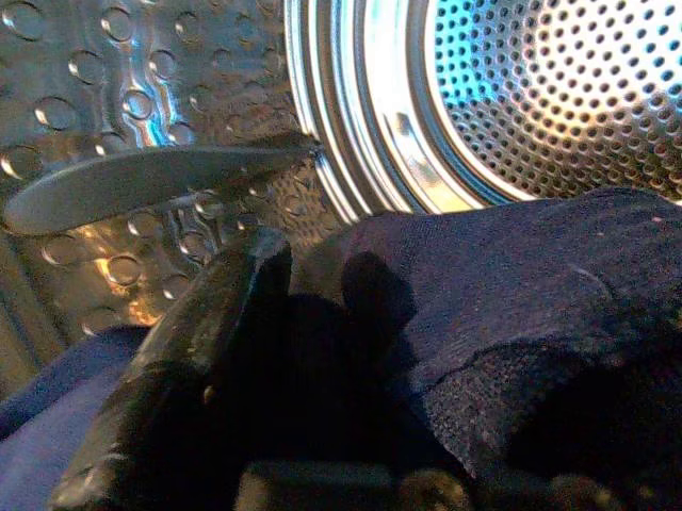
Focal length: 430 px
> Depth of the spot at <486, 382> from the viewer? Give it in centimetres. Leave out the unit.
6.4
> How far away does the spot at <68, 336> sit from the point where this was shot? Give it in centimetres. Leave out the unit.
26.6
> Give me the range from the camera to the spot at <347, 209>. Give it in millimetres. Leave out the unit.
488
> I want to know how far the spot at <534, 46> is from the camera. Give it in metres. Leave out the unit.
0.406
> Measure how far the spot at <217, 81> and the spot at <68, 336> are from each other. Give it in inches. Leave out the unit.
10.1
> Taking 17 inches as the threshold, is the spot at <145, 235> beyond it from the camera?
No.
